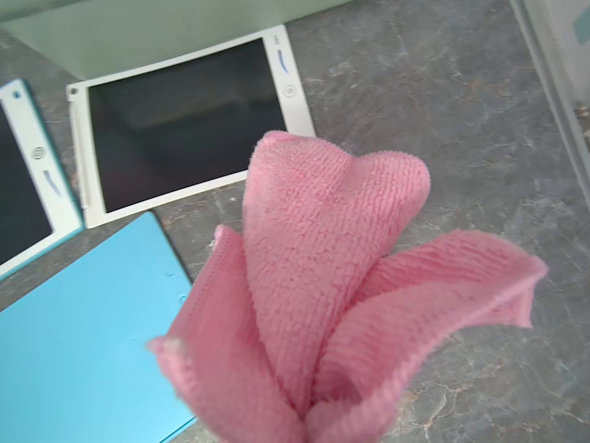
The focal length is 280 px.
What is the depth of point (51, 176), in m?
0.297
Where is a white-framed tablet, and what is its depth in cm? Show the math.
Pixel: (170, 122)
Endpoints: (75, 157), (303, 93)
Size in pixels = √((303 − 75)² + (157 − 93)²) = 237 px
Actual size ≈ 25.7 cm
Distance from the camera = focal length × actual size ÷ size in pixels = 280 × 25.7 ÷ 237 = 30.4 cm
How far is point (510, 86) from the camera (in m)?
0.305
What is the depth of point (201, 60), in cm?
31.4
